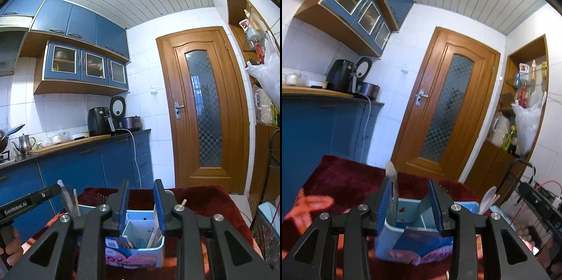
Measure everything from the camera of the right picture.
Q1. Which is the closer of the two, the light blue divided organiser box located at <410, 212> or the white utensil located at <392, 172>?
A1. The white utensil.

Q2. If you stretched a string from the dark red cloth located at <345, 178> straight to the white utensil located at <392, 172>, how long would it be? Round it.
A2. 10 in.

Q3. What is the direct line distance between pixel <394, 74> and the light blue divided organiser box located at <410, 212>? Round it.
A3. 58 in.

